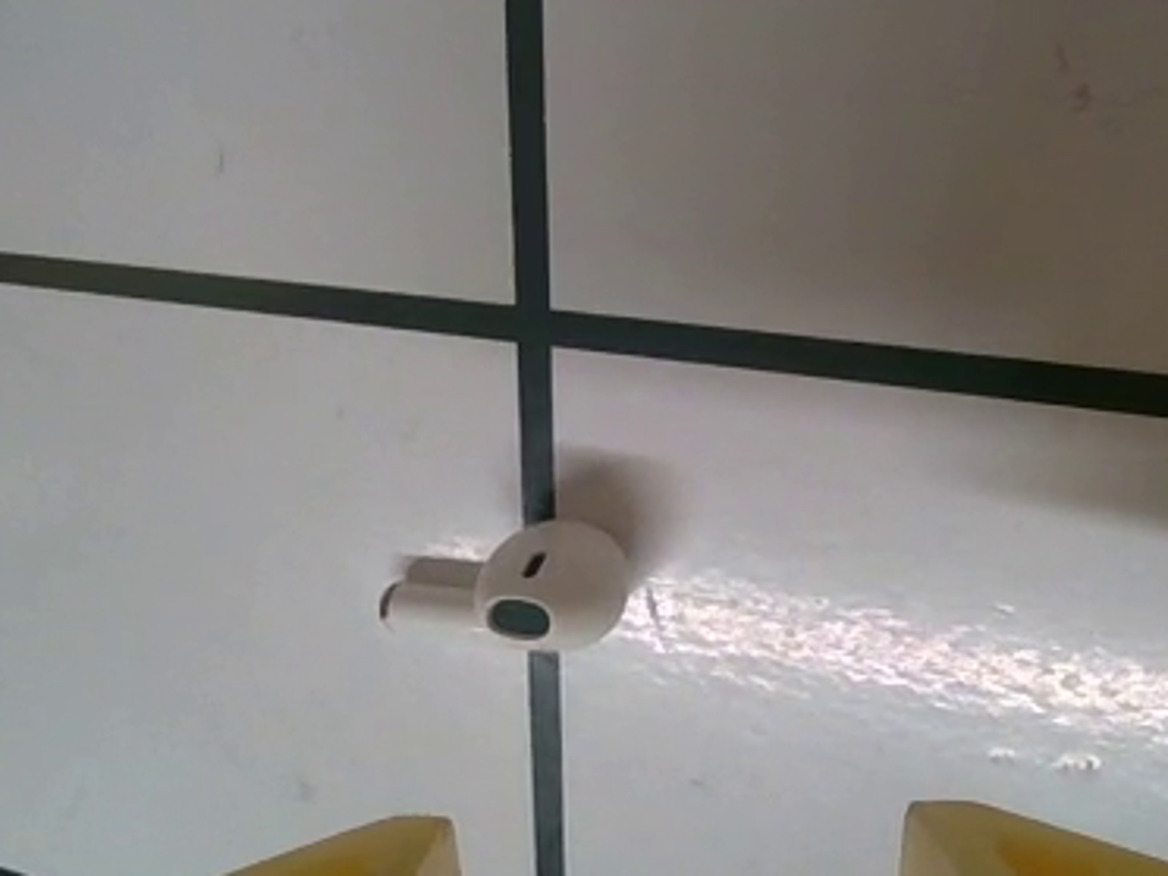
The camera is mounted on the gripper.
### camera to the earbud near (547, 591) distance pls
[mm] Tell me briefly.
Approximately 129mm.

### Tell me how wide the earbud near (547, 591) is. [mm] Tell me briefly.
About 11mm, judging by the image.

